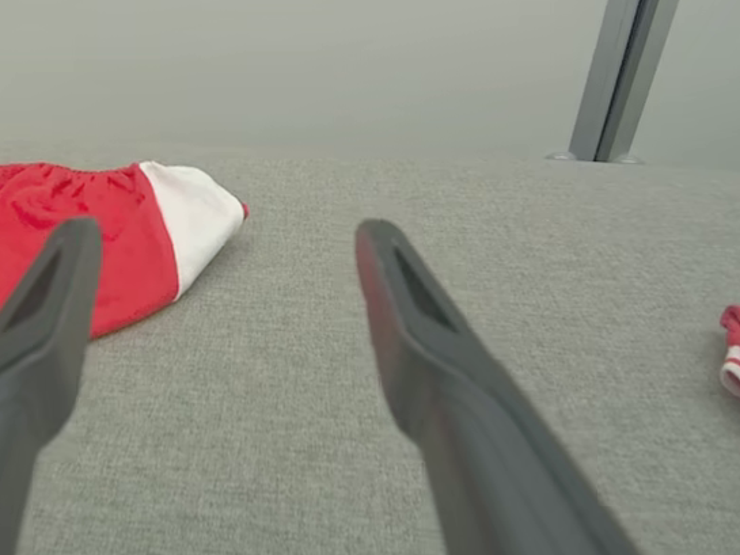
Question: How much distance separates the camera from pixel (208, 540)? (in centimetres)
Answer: 20.4 centimetres

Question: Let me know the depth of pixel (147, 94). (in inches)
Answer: 27.7 inches

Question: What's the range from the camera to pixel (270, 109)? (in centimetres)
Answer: 71.8 centimetres

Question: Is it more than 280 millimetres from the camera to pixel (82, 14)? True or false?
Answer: true

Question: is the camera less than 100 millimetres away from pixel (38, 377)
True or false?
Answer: true

